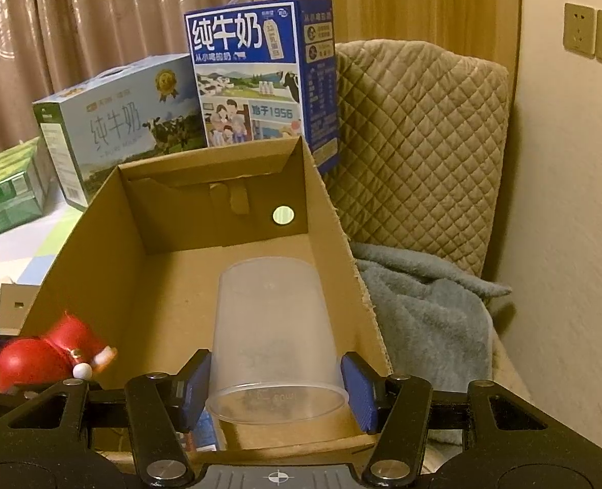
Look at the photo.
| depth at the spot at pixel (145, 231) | 44.0 centimeters |
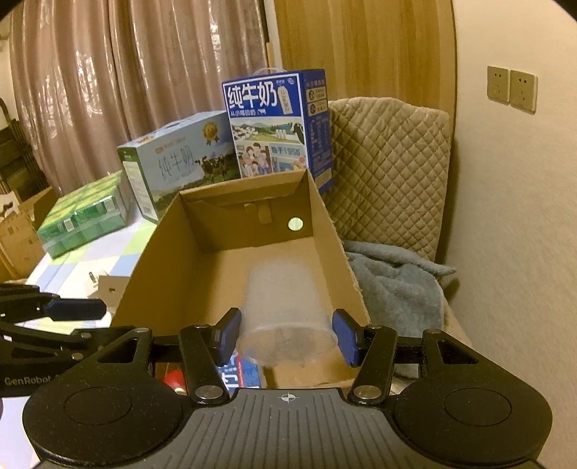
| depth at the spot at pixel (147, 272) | 28.0 centimeters |
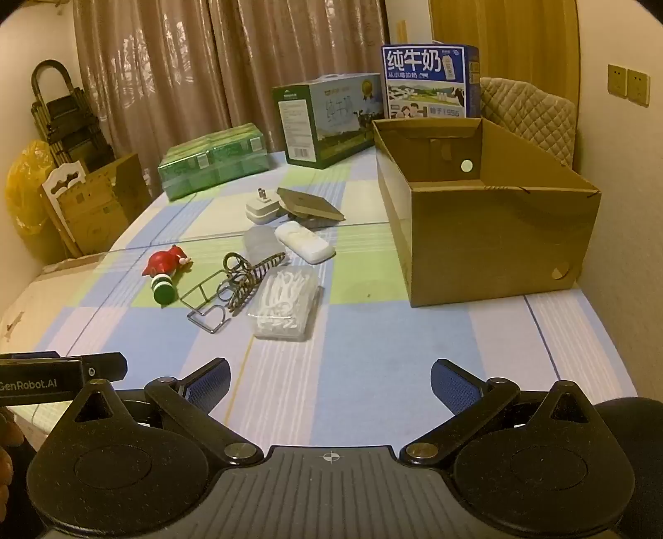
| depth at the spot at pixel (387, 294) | 33.9 centimeters |
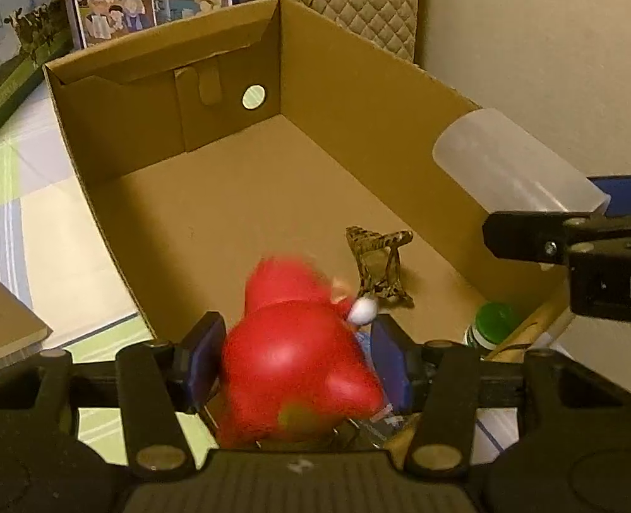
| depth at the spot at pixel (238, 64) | 38.7 centimeters |
